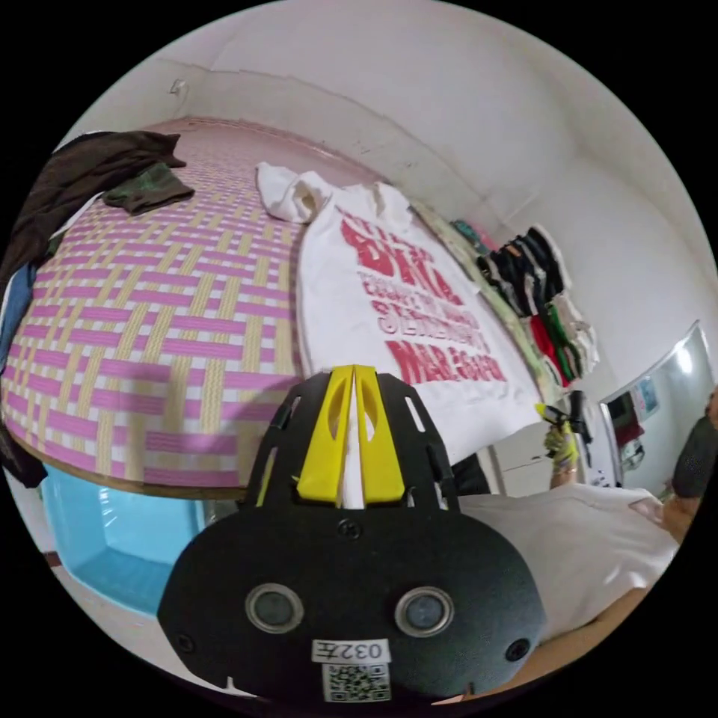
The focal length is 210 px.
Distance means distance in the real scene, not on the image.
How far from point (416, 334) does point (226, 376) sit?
0.24 metres

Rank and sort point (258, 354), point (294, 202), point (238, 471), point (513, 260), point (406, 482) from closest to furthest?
point (406, 482) < point (238, 471) < point (258, 354) < point (294, 202) < point (513, 260)

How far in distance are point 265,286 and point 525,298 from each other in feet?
3.96

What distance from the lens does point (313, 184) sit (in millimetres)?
253

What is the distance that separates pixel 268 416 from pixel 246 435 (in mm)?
22

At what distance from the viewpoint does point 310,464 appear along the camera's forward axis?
69mm

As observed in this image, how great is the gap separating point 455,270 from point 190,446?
2.548ft

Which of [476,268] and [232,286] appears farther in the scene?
[476,268]

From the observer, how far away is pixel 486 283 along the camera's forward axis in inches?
35.03

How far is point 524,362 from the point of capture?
66.3 cm

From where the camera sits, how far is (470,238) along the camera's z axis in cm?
161.1

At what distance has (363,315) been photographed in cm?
25.3

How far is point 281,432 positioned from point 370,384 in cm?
4.9

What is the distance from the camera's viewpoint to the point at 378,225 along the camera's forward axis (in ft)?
1.59

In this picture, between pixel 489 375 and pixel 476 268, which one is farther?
pixel 476 268

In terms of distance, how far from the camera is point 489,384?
0.35 meters

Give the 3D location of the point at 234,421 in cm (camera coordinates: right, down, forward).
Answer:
(-8.9, 3.8, 13.0)

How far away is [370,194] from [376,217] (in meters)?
0.10

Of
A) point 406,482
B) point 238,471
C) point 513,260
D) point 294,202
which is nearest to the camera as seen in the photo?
point 406,482

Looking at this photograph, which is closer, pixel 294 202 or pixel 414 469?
pixel 414 469

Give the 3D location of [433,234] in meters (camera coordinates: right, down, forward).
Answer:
(0.401, -0.734, 0.998)

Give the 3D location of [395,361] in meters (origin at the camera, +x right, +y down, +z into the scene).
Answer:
(0.039, -0.006, 0.242)

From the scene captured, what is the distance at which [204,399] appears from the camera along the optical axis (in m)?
0.12
